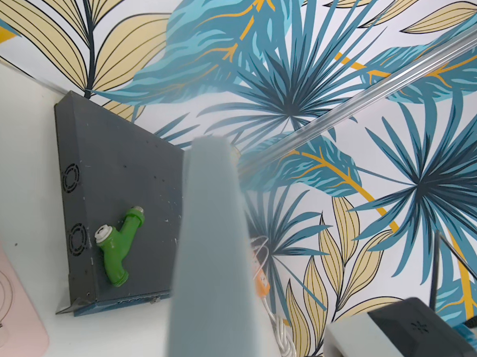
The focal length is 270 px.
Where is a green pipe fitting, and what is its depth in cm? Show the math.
Pixel: (119, 246)
Opposite edges: (94, 237), (130, 247)
Span in the image = √((130 − 94)² + (247 − 237)²) = 37 px
Real span ≈ 4.3 cm
Distance from the camera = focal length × real span / span in the image = 270 × 4.3 / 37 = 31.4 cm
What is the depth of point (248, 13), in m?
0.445
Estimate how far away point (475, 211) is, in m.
0.586
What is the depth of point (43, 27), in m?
0.366
